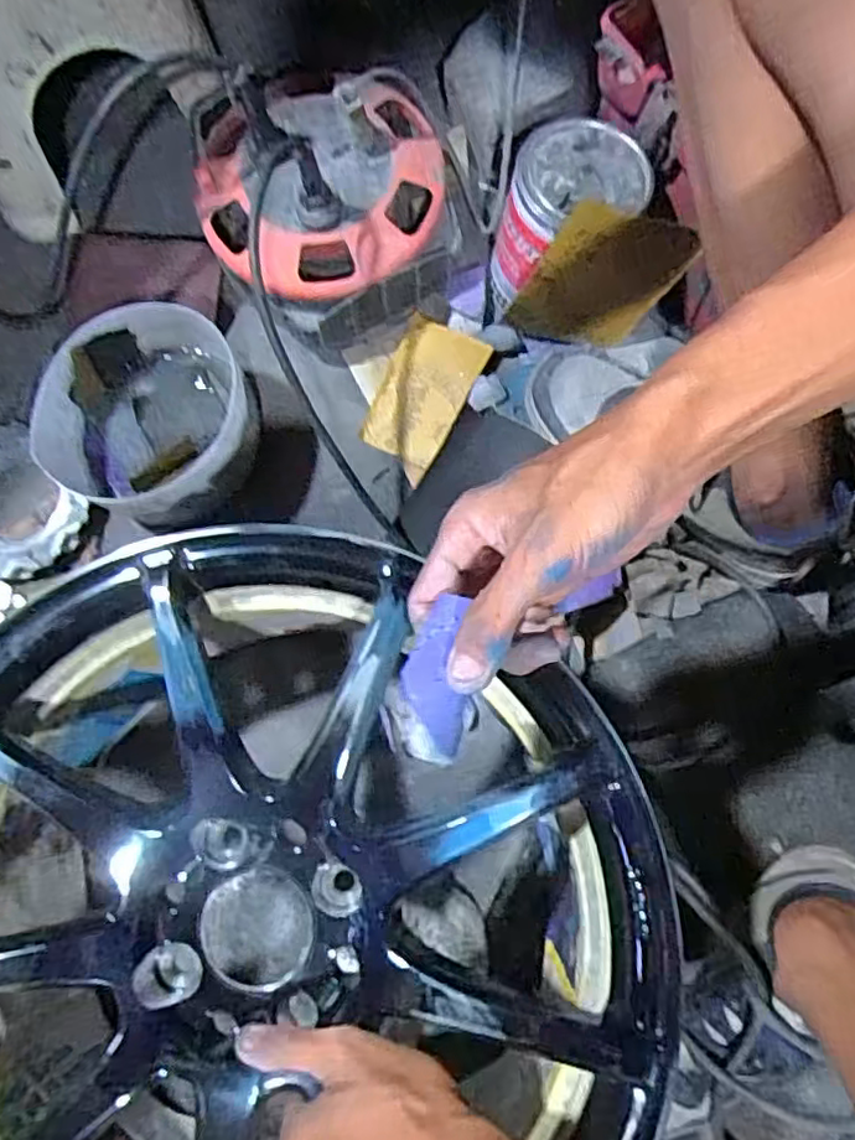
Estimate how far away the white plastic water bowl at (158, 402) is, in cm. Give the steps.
Edge pixels: (29, 418), (261, 420)
Actual span ≈ 18.5 cm
Apparent span = sqrt((261 - 29)^2 + (420 - 418)^2) = 232 px
Focal length ≈ 740 px
Depth = focal length * actual span / apparent span = 740 * 18.5 / 232 = 59.0 cm
